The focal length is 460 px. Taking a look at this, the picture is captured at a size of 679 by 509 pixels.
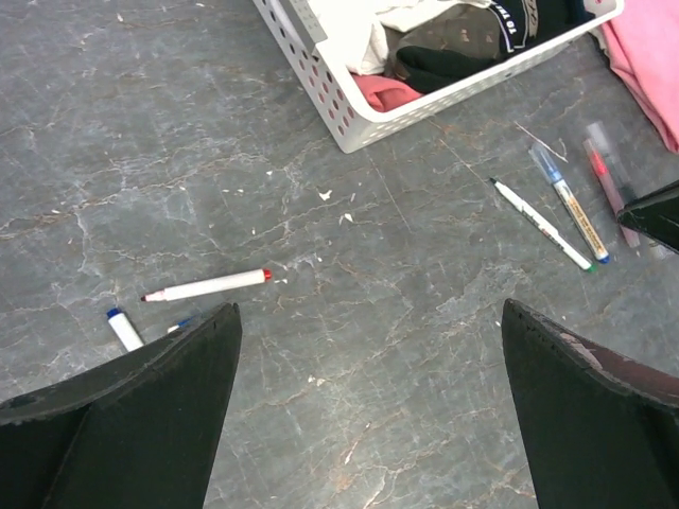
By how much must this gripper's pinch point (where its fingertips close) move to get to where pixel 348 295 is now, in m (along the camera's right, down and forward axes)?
(-0.003, 0.013, 0.208)

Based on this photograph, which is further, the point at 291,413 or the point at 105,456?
the point at 291,413

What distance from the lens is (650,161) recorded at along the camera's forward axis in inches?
18.74

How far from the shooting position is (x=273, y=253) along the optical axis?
34.7 cm

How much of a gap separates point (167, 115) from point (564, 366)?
13.00 inches

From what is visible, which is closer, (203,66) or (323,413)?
(323,413)

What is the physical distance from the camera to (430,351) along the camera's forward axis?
0.366 metres

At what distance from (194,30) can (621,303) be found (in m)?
0.453

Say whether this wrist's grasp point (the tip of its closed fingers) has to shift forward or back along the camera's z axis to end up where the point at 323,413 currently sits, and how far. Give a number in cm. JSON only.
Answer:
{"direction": "forward", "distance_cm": 18.7}

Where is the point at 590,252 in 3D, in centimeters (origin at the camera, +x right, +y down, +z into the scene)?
(24.6, -0.2, 43.0)

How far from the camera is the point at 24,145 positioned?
1.040 ft

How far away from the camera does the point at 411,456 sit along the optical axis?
1.137ft

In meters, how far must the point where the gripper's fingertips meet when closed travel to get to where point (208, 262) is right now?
0.212

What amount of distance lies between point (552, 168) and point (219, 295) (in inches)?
12.76

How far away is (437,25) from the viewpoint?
32.3 cm

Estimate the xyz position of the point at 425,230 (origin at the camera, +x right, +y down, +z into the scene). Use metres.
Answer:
(0.074, -0.020, 0.385)

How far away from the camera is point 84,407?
0.073 meters

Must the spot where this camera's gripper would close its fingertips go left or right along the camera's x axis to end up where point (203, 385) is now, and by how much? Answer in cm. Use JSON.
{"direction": "left", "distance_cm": 4.4}

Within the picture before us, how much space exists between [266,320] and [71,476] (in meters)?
0.269

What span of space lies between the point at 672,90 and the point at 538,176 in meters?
0.204

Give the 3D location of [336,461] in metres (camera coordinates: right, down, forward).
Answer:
(-0.001, 0.150, 0.331)

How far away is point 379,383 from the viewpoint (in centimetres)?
35.0

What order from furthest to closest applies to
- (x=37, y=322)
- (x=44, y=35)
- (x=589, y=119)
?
(x=589, y=119) > (x=44, y=35) > (x=37, y=322)

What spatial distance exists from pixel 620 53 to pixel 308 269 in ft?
1.335

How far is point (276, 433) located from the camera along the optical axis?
0.324 meters

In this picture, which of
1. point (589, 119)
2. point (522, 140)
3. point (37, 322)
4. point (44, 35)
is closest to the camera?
point (37, 322)

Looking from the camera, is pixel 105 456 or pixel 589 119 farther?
pixel 589 119
